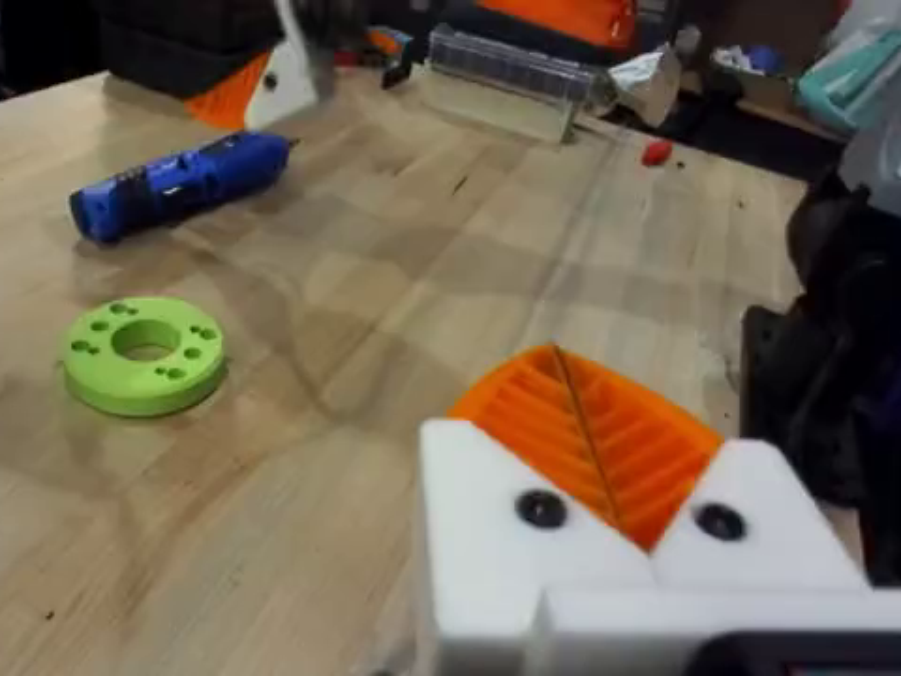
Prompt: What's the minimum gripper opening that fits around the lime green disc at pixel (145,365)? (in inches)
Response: My estimate is 3 inches.

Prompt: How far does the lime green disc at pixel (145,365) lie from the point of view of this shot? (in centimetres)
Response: About 37 centimetres from the camera.

